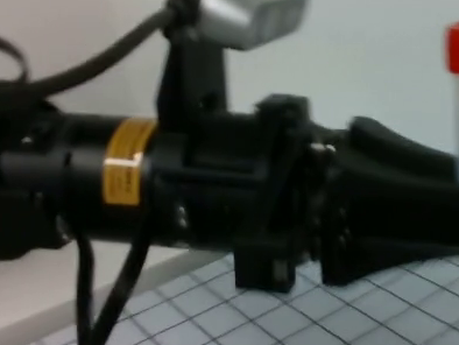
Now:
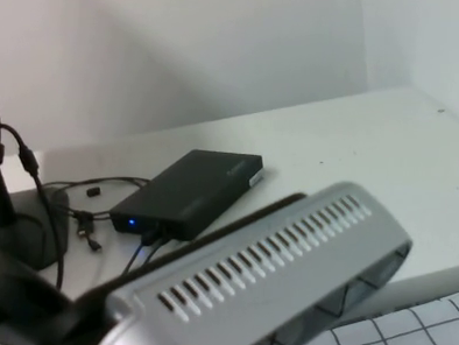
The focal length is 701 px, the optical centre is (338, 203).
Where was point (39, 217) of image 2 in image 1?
out of view
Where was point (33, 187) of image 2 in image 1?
out of view
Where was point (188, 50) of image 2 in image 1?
out of view
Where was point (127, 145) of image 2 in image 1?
out of view
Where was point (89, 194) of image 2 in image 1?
out of view
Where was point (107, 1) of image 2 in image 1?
out of view
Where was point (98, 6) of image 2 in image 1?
out of view
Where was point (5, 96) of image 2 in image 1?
out of view
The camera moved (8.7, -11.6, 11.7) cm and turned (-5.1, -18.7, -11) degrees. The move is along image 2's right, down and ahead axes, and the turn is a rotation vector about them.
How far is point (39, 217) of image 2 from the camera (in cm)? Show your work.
Same point in image 1: out of view, so can't triangulate
Estimated depth ≈ 80.6 cm
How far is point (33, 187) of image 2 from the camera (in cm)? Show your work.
Same point in image 1: out of view, so can't triangulate
Estimated depth ≈ 89.5 cm
